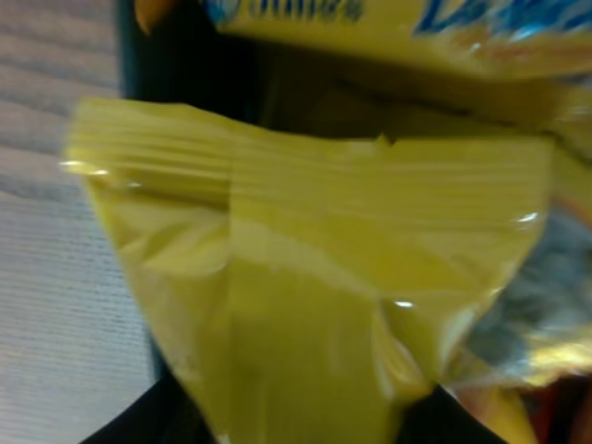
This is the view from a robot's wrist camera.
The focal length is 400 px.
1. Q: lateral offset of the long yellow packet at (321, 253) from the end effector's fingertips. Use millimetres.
5 to the right
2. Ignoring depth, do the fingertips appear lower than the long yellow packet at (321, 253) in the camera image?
yes
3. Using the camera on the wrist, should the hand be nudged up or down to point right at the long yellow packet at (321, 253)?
up
